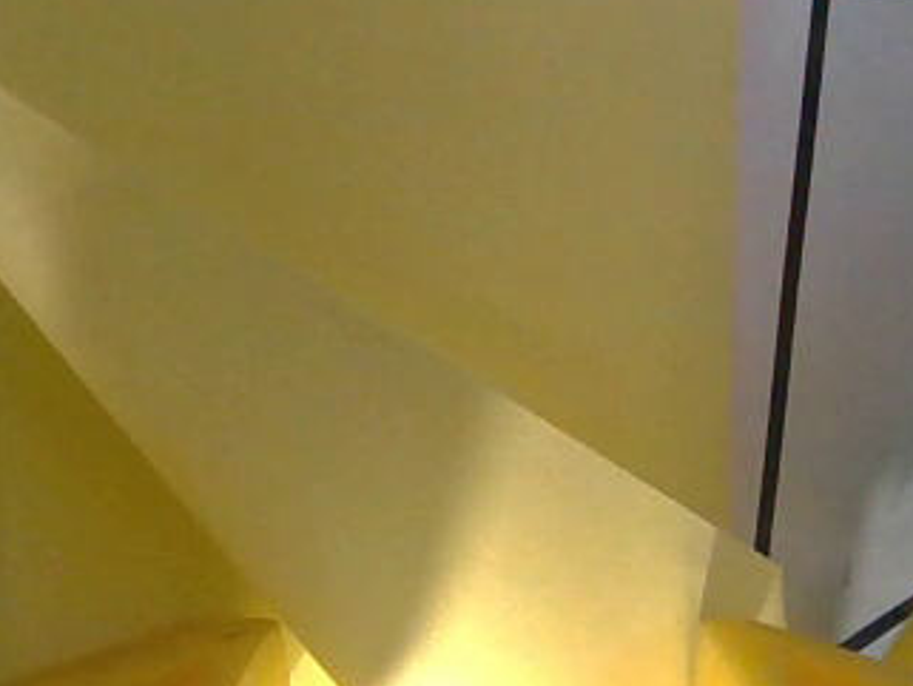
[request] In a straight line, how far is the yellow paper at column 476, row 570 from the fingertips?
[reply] 11 mm
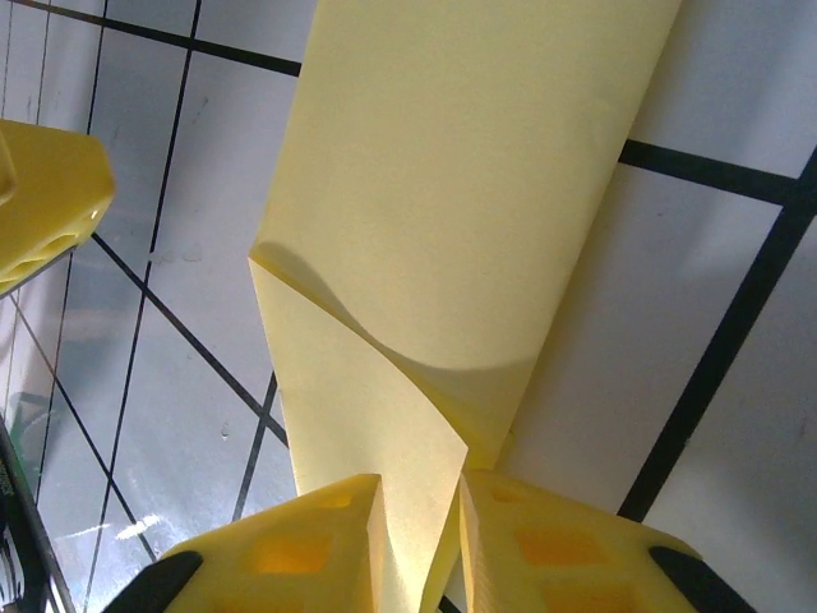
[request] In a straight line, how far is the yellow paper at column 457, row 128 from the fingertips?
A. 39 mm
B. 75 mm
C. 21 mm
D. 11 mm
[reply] B. 75 mm
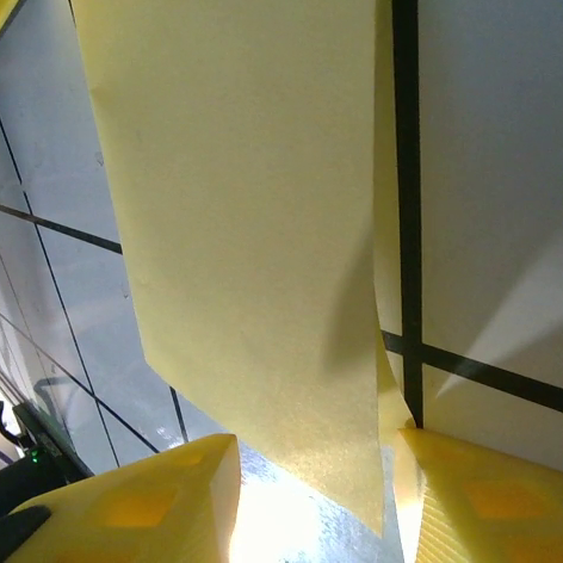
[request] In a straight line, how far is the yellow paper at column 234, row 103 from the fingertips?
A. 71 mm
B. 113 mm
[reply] A. 71 mm
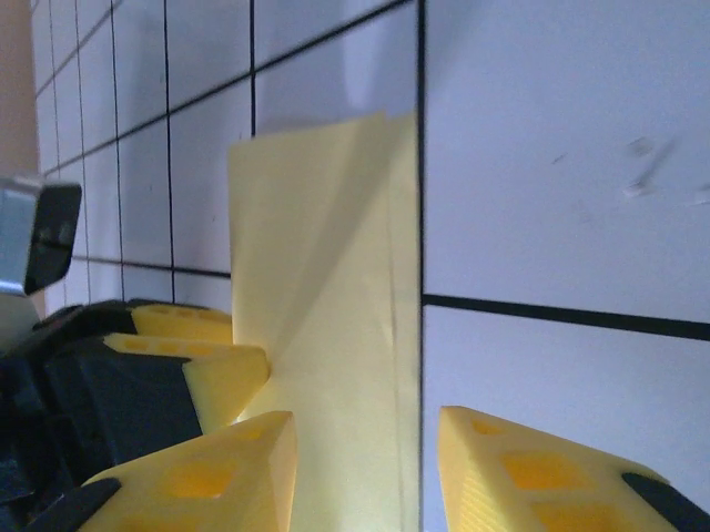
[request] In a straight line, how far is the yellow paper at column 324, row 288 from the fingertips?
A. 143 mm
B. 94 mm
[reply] B. 94 mm
